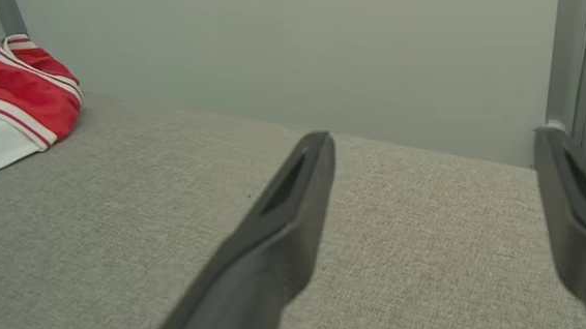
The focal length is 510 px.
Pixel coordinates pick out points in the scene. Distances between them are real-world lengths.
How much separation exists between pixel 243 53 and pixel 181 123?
1.004 ft

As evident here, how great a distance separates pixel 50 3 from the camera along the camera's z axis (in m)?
0.814

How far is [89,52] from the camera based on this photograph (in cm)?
83.7

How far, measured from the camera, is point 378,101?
0.640 meters

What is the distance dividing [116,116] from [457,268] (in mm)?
300

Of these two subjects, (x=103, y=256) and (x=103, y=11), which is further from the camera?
(x=103, y=11)

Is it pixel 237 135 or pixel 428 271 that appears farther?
pixel 237 135

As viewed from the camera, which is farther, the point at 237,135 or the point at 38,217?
the point at 237,135

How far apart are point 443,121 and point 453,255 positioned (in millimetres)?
386

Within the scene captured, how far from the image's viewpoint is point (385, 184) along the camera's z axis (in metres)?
0.310

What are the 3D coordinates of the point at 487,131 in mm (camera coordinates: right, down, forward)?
(233, -37, 589)

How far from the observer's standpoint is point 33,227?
12.69 inches

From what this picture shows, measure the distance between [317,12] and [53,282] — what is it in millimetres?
426

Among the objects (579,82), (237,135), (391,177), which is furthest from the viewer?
(579,82)

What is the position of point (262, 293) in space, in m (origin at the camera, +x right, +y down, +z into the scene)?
(-0.004, 0.019, 0.080)

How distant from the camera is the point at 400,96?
619mm

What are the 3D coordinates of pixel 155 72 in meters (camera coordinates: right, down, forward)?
(-0.193, -0.135, 0.795)

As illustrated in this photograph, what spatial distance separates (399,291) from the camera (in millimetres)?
239

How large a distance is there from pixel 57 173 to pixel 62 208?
43mm

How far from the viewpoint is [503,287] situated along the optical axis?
0.754ft

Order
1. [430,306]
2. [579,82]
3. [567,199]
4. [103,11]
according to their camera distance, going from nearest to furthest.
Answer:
[567,199]
[430,306]
[579,82]
[103,11]

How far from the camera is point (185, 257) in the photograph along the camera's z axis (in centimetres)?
28.2

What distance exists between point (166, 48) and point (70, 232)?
1.610 feet
